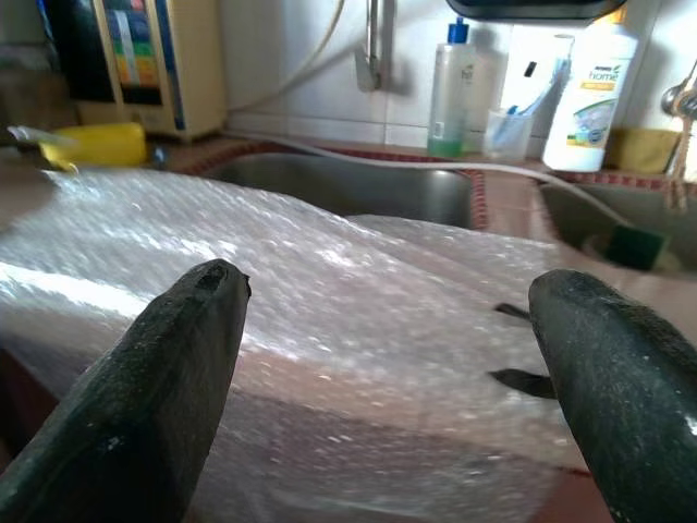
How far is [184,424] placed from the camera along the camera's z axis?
0.219 feet

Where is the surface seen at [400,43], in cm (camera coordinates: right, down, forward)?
(8.8, -36.1, 73.9)

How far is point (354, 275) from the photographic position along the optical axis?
0.327 metres

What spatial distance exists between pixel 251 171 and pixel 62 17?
0.369 meters

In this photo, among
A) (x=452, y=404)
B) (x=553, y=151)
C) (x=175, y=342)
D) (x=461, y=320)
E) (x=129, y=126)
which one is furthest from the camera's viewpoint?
(x=553, y=151)

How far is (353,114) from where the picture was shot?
808 mm

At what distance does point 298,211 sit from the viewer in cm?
40.6

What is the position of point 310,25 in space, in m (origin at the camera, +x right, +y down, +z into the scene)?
(-0.067, -0.401, 0.760)

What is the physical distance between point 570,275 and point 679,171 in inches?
29.24

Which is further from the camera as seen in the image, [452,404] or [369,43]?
[369,43]

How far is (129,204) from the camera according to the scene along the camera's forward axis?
0.419 meters

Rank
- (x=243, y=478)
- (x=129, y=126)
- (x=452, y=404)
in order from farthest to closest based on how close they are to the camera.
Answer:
1. (x=129, y=126)
2. (x=243, y=478)
3. (x=452, y=404)

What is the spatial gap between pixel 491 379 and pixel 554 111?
0.579 meters

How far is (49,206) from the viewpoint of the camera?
440mm

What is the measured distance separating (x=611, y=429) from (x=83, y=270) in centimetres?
37.0

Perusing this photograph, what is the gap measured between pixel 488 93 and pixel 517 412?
0.625 m

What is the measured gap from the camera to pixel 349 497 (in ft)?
1.144

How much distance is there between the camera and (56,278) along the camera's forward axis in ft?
1.109

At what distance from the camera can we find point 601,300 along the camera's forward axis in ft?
0.261

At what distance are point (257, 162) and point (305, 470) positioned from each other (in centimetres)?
55.0

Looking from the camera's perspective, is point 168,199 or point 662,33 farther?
point 662,33

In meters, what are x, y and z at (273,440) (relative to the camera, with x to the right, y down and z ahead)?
(-0.060, 0.148, 0.344)

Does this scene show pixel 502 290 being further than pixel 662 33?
No
